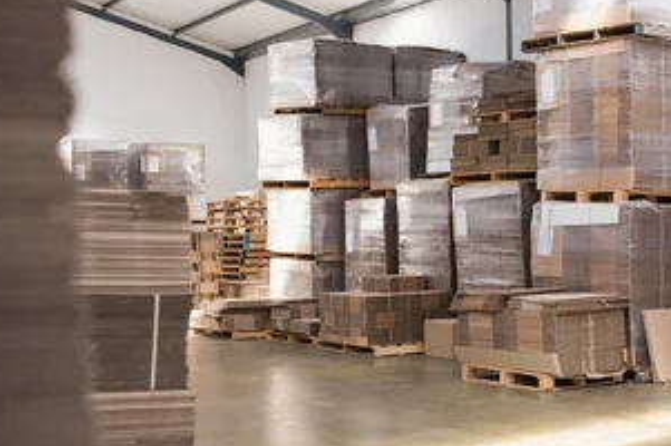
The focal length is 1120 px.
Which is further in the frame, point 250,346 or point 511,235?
point 250,346

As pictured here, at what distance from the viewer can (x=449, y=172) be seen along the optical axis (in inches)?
474

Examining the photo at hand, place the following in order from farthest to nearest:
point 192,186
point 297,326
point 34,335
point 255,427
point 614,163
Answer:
1. point 192,186
2. point 297,326
3. point 614,163
4. point 255,427
5. point 34,335

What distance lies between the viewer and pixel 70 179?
29.8 inches

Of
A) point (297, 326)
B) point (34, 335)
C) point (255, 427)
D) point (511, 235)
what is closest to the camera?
point (34, 335)

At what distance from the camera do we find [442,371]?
397 inches

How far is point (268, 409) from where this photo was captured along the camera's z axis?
325 inches

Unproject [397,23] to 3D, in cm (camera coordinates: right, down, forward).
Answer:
(102, -324, 1813)

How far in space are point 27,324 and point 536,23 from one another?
8.90 m

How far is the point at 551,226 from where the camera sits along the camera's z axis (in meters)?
9.39

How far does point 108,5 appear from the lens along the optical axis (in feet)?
74.1

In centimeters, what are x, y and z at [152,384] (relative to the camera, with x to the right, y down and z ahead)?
(-48, 43, 303)

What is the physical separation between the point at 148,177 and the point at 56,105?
51.5 ft

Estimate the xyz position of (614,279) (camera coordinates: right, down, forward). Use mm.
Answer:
(2269, 465, 8950)

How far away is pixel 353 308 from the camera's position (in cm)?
1184

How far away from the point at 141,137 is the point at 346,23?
5755 millimetres

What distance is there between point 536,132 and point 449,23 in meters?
6.72

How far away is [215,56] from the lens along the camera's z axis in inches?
934

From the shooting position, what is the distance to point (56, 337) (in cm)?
75

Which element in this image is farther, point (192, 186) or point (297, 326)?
point (192, 186)

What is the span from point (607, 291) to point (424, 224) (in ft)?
11.8

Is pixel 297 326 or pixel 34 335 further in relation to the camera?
pixel 297 326

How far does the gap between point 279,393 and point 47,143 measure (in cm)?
841
